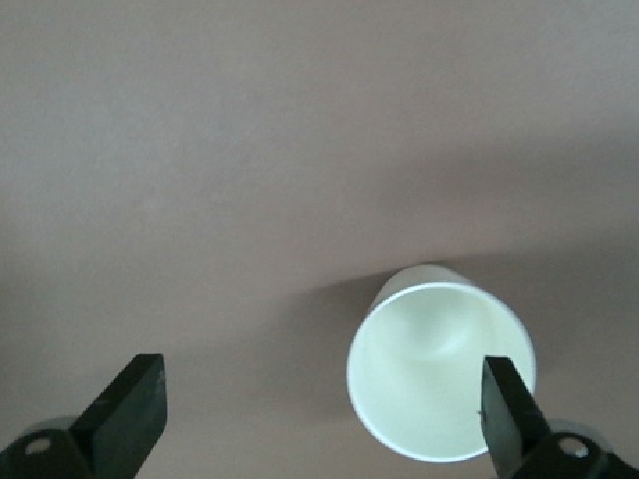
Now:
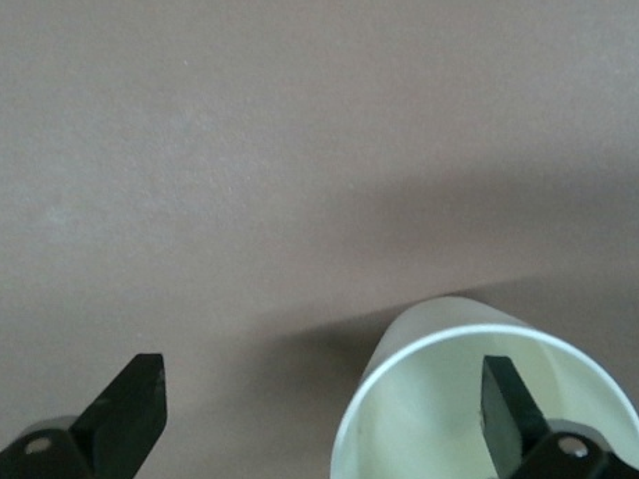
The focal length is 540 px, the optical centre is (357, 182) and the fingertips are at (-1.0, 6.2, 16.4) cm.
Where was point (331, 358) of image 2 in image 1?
[340, 307]
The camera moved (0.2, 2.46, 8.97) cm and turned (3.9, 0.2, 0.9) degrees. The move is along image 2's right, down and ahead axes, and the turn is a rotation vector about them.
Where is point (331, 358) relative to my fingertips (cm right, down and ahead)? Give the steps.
Same point in image 1: (340, 307)
Lens distortion: small, but there's too little parallax to triangulate reliably
Depth ~ 21.2 cm
Right of the camera = (x - centre x) * depth / focal length = (331 - 357) * 21.2 / 540 = -1.0 cm
Down from the camera = (y - centre y) * depth / focal length = (358 - 182) * 21.2 / 540 = 6.9 cm
Offset = (right, down, depth) - fingertips = (-1.0, 6.9, 21.2) - (-1.0, 6.2, 16.4) = (0.0, 0.7, 4.8) cm
Between the fingers? no
